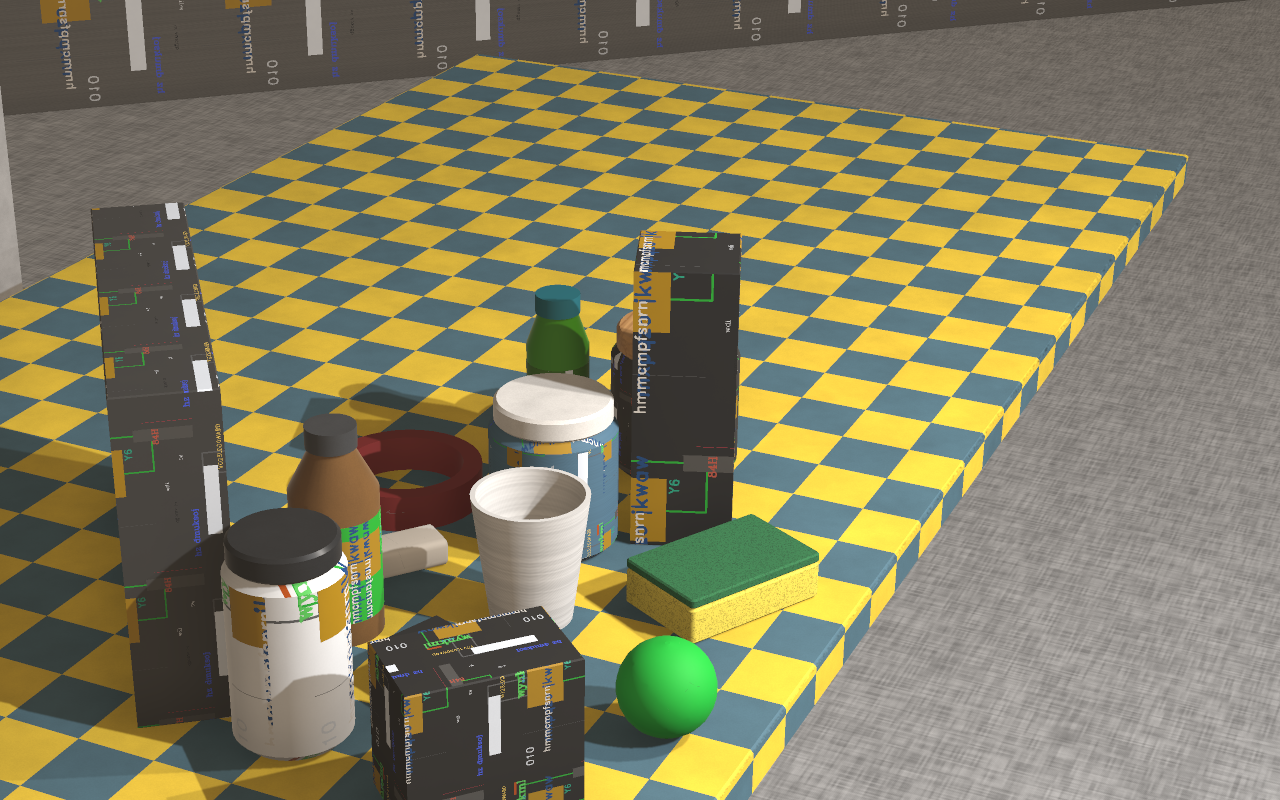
The plug seen at (413, 550) is how far from the camera?
1.35 m
Work out how far the box seen at (164, 460) is from the camera's viewpoint.
1.14 m
I want to know how far the plug seen at (413, 550) is from the jar seen at (288, 633).
0.22 m
Tell me which of pixel (496, 453) and the jar seen at (288, 633) sits nearer to the lens.
The jar seen at (288, 633)
